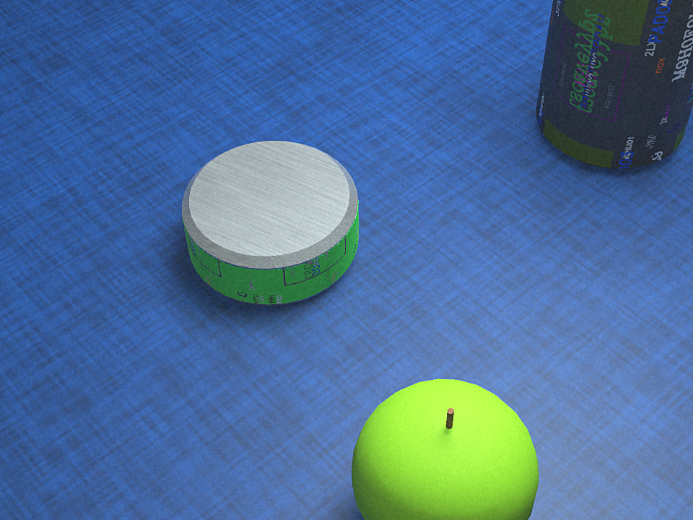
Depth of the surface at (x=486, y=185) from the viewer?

Approx. 56.9cm.

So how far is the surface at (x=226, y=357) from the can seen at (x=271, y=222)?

Approx. 6.6cm.

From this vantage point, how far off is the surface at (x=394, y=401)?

Approx. 41.2cm.

